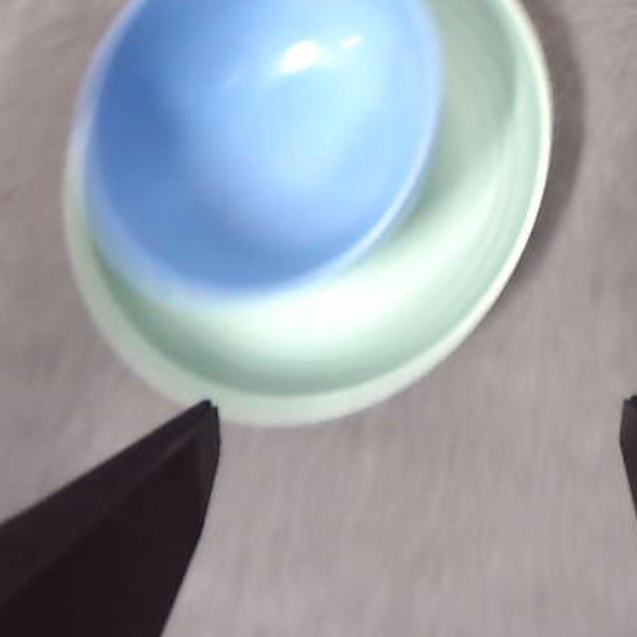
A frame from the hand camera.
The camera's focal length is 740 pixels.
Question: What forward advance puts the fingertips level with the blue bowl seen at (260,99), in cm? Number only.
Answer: 22.5

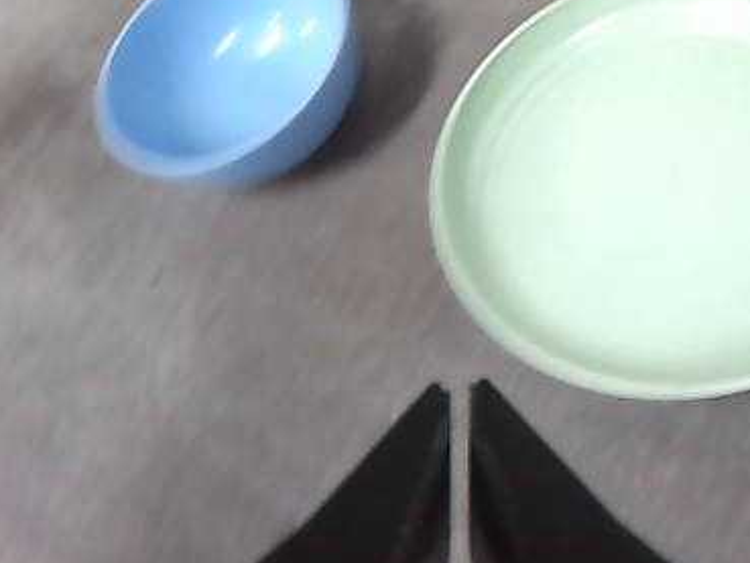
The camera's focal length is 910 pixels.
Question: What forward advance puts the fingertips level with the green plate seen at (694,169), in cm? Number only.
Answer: 25.7

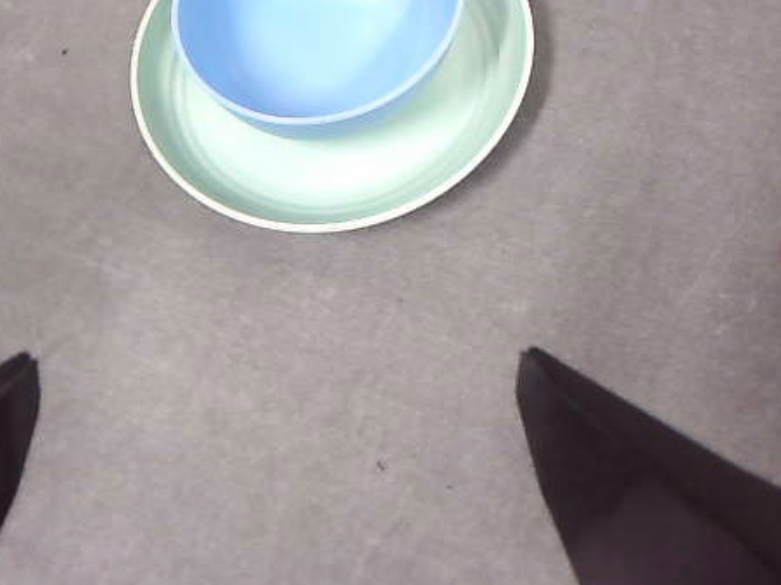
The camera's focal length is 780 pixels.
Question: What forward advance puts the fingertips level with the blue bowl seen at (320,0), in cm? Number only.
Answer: 33.3

